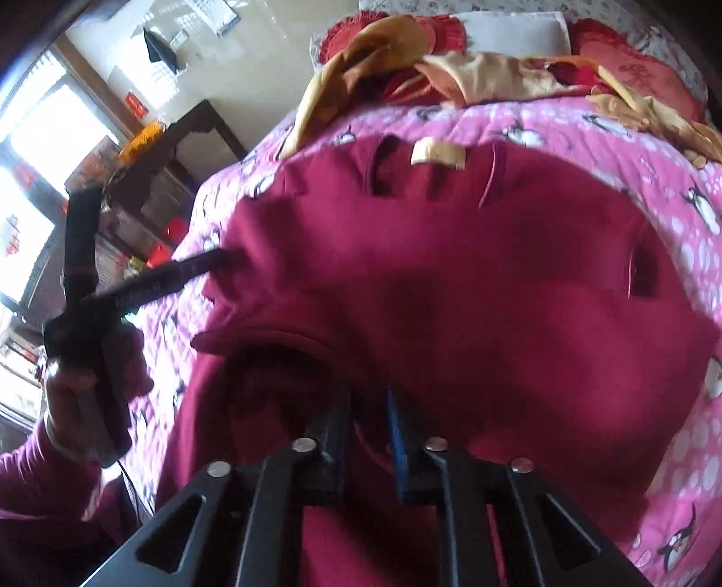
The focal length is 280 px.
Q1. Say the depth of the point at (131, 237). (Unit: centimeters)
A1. 149.4 centimeters

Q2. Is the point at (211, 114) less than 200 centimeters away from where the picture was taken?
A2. Yep

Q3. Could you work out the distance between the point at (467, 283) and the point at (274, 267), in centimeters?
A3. 16.2 centimeters

